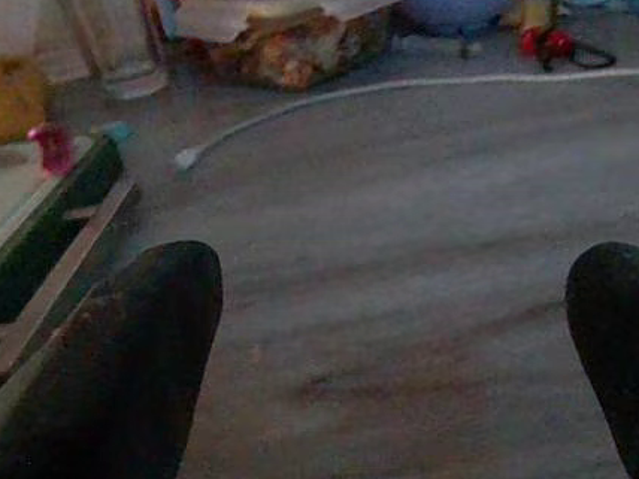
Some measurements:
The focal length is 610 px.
> Is the point at (215, 270) at less than 0.07 m from the camera? Return a boolean.
False
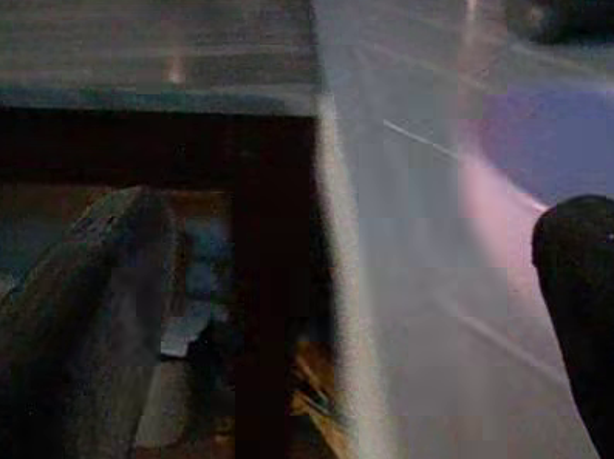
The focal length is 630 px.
> Is the point at (40, 294) at less than 0.049 m from the camera? Return a boolean.
False
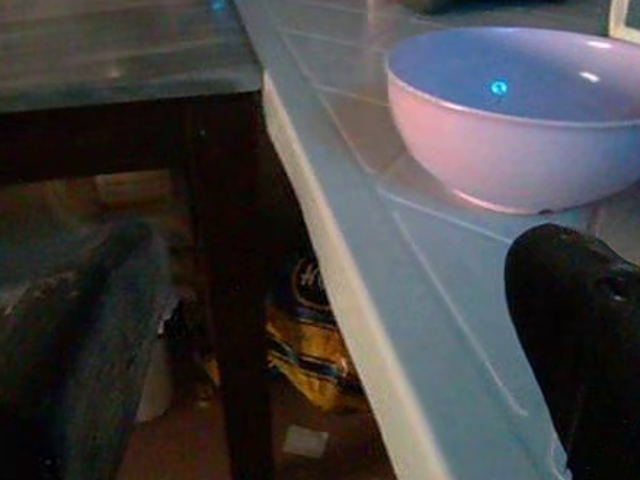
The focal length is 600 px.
> Is the point at (634, 141) at less than 0.36 m from the camera? Return a boolean.
True
